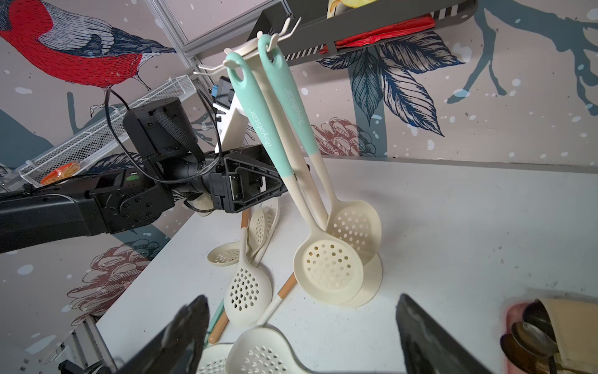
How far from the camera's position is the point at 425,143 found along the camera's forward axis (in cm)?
57.4

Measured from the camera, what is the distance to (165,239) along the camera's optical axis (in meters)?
0.77

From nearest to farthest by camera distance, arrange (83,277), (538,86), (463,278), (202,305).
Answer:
1. (202,305)
2. (463,278)
3. (538,86)
4. (83,277)

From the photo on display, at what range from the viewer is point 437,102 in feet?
1.66

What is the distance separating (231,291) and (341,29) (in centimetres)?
50.8

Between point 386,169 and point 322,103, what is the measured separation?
0.892ft

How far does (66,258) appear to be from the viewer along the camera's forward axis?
569mm

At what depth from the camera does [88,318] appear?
0.61 m

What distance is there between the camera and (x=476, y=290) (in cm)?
34.1

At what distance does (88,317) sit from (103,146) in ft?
1.54

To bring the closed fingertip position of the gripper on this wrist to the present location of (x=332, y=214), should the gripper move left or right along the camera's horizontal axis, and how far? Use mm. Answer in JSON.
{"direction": "right", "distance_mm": 49}

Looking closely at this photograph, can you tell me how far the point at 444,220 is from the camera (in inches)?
17.18

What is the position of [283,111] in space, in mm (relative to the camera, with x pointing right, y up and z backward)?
(-15, 66, -203)

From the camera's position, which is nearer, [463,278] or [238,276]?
[463,278]

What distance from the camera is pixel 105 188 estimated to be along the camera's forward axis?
0.26m

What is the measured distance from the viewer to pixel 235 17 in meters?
0.56

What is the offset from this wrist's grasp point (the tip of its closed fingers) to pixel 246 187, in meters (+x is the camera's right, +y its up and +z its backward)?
(-0.064, 0.048, -0.156)

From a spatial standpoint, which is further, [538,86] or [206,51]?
[206,51]

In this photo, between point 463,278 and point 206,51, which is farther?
point 206,51

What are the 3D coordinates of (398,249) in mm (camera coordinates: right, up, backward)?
(202, -123, -430)

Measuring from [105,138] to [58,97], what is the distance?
12.9 cm

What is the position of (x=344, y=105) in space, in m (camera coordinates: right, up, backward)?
(0.132, 0.221, -0.630)

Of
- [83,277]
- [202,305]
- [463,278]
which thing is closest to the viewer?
[202,305]

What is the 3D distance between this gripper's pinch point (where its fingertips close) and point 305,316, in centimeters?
36.4

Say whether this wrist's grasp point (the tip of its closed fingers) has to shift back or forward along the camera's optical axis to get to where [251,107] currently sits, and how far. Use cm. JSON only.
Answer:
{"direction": "forward", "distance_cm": 8.4}

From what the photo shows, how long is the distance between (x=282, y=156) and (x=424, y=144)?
0.52m

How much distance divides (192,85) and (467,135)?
0.80m
